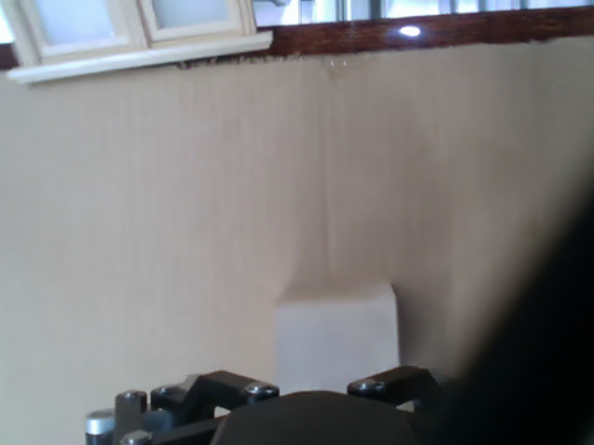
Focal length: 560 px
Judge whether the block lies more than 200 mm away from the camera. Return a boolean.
true
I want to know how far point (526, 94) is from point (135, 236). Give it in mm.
234 mm or so.
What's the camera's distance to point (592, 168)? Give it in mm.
The depth is 300 mm.
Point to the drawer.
I can't find the drawer in this picture.
